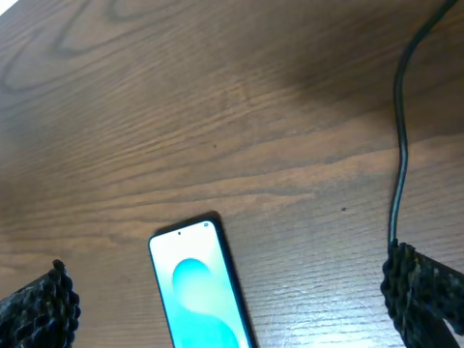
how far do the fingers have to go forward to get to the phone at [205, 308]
119 millimetres
